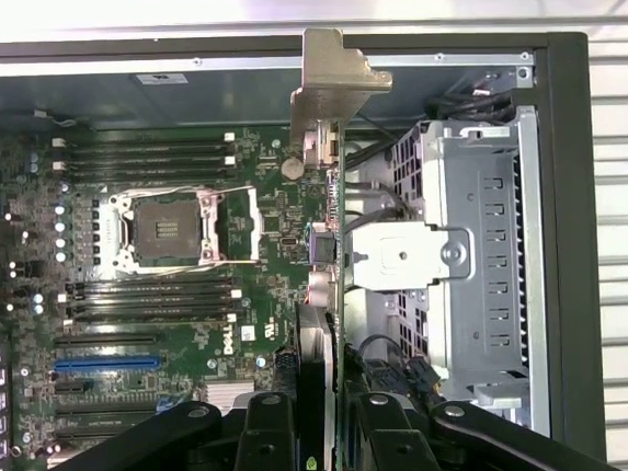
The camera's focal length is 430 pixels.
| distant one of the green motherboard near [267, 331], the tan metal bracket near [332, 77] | the green motherboard |
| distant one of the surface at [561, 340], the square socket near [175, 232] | the square socket near [175, 232] |
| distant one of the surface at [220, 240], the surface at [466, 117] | the surface at [220, 240] |
